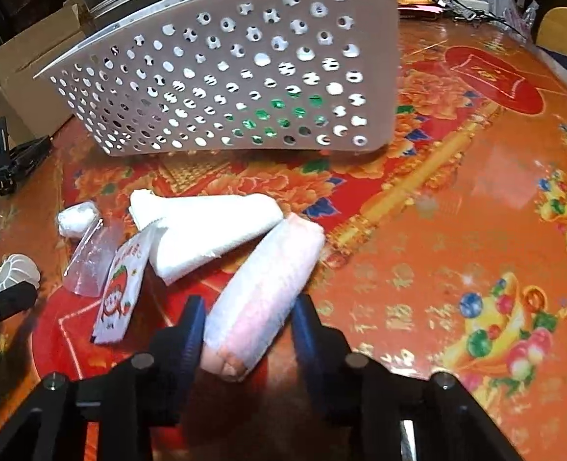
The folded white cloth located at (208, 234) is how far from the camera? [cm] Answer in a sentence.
The folded white cloth located at (208, 234) lies at roughly 15.0 cm from the camera.
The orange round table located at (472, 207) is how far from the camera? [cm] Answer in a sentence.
The orange round table located at (472, 207) lies at roughly 15.7 cm from the camera.
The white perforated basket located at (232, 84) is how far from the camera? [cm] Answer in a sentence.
The white perforated basket located at (232, 84) lies at roughly 16.2 cm from the camera.
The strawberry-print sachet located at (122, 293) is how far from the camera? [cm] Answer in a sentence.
The strawberry-print sachet located at (122, 293) lies at roughly 13.1 cm from the camera.
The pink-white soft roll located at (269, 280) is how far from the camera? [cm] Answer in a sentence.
The pink-white soft roll located at (269, 280) lies at roughly 12.4 cm from the camera.
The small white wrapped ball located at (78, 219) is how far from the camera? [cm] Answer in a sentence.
The small white wrapped ball located at (78, 219) lies at roughly 18.9 cm from the camera.
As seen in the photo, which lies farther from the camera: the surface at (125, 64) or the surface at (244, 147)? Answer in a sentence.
Between the surface at (125, 64) and the surface at (244, 147), the more distant from the lens is the surface at (244, 147).
